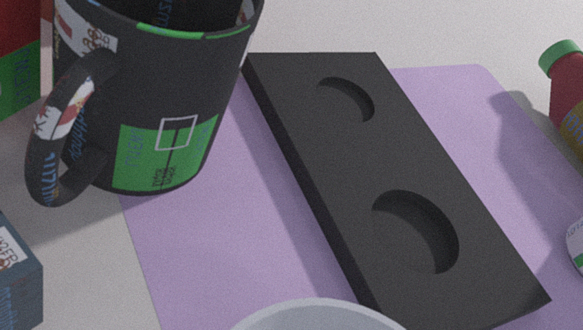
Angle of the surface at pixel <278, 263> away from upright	90°
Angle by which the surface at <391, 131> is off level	0°
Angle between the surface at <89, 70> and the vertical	68°
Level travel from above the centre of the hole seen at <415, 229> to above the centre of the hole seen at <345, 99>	9 cm
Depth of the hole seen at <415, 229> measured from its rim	1 cm
